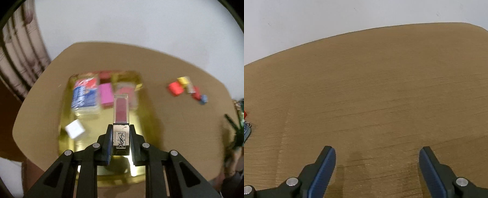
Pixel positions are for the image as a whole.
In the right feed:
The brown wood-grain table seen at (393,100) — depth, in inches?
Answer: 8.7 in
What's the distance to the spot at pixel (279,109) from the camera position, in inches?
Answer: 9.5 in
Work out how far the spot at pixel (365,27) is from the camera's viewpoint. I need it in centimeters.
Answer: 43.4 cm
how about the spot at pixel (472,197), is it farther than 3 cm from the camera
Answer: yes
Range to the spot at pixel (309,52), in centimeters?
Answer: 36.4 cm
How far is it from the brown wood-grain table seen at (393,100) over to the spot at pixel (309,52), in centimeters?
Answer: 24.8 cm
